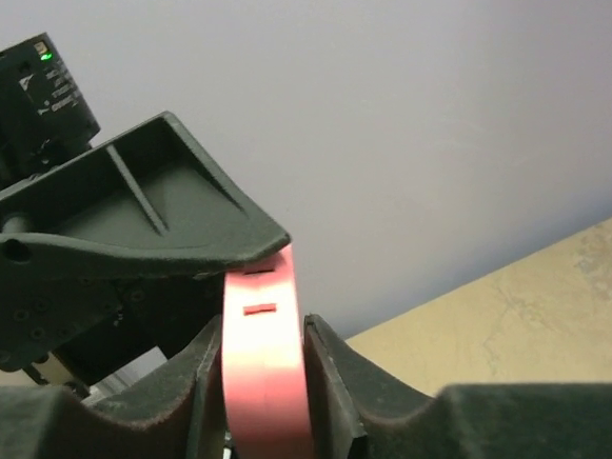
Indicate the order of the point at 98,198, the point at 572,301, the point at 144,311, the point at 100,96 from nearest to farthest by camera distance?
the point at 98,198, the point at 144,311, the point at 100,96, the point at 572,301

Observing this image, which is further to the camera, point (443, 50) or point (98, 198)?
point (443, 50)

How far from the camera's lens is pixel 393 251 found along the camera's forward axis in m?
0.670

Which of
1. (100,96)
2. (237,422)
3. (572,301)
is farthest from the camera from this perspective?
(572,301)

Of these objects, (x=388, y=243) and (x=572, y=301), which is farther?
(x=388, y=243)

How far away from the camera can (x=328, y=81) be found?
55.0 centimetres

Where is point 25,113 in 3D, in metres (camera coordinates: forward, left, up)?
(0.199, 0.127, 0.053)

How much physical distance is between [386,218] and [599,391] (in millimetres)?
615

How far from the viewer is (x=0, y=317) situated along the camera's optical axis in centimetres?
15.2

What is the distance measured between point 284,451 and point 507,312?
0.566 metres

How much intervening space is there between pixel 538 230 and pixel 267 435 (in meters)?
0.673

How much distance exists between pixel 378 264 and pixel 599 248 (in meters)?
0.280

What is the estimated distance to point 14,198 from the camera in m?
0.139

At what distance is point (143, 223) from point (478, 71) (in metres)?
0.534

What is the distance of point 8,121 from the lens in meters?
0.197

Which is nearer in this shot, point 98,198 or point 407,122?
point 98,198

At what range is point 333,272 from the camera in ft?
2.219

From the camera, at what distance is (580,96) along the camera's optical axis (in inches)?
23.27

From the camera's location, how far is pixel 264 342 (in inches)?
3.84

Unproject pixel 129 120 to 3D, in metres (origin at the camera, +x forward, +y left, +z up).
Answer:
(0.544, 0.215, 0.132)

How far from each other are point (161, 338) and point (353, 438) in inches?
5.63

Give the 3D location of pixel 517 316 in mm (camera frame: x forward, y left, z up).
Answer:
(584, -263, -109)

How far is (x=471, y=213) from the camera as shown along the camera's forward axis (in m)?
0.652
